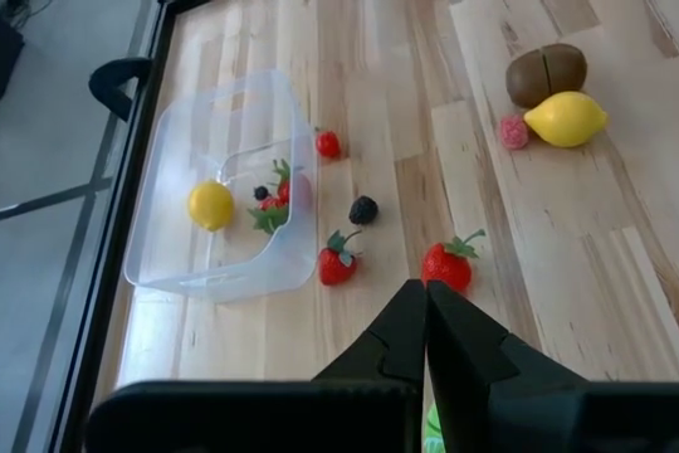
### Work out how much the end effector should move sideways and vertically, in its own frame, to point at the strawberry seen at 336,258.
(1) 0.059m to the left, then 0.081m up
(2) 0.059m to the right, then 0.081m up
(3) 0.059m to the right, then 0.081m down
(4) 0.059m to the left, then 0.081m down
(4) 0.059m to the left, then 0.081m down

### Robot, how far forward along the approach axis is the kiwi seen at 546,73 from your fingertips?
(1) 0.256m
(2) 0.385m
(1) 0.256m

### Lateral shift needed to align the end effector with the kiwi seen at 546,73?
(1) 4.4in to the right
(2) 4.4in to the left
(1) 4.4in to the right

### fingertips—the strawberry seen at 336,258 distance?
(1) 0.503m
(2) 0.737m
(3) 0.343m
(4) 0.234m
(4) 0.234m

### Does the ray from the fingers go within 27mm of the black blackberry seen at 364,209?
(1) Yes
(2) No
(2) No

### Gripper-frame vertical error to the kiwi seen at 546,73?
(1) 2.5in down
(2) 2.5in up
(2) 2.5in up

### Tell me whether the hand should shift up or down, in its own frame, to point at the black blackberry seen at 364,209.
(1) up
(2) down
(2) down

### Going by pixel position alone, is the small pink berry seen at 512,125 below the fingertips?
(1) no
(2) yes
(1) no

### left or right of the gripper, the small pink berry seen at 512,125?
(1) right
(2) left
(1) right

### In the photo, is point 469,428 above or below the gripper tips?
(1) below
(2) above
(1) below

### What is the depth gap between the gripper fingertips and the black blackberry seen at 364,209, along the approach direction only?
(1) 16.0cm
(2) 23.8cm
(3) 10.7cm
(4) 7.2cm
(2) 23.8cm

